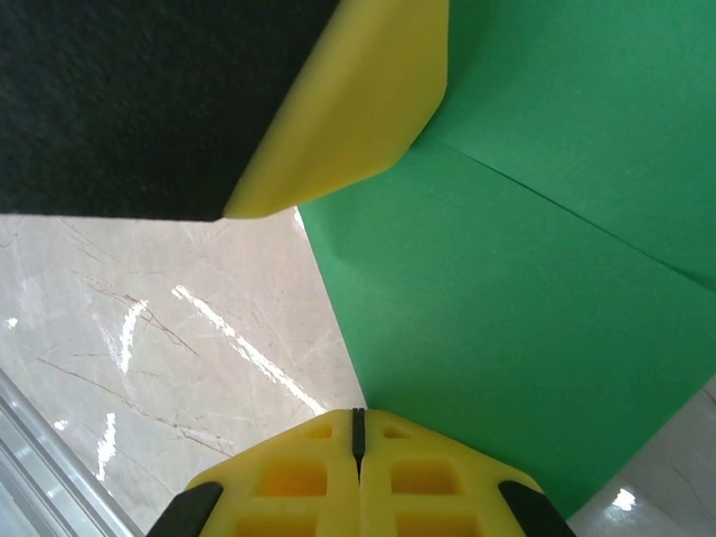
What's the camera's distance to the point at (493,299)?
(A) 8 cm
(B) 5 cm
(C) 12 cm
(A)
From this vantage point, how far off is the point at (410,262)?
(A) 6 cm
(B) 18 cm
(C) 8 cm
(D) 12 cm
(C)
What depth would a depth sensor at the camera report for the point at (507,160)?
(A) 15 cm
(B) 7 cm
(B)
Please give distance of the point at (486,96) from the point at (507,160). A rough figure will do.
1 cm
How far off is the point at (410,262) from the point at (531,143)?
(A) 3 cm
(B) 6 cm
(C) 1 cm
(A)
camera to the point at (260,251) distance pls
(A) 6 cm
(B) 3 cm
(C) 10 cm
(C)
